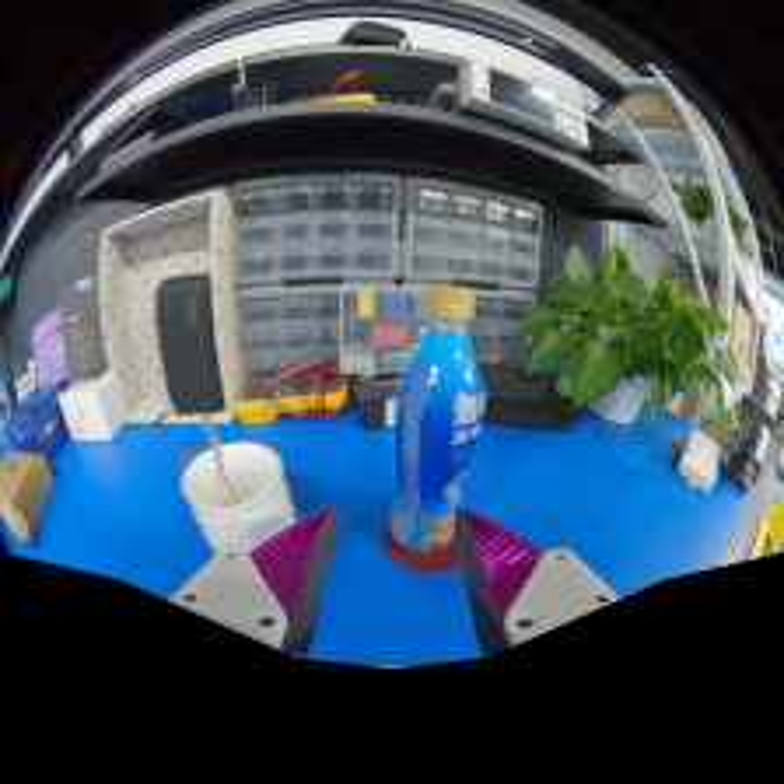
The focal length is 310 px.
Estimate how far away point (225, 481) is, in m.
0.221
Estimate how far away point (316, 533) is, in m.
0.116
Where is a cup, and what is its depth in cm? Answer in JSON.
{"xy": [264, 509], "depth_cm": 18.6}
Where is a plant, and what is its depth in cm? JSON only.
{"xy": [607, 327], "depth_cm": 34.8}
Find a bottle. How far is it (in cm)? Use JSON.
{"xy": [442, 390], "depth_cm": 18.4}
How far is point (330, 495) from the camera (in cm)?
31.6
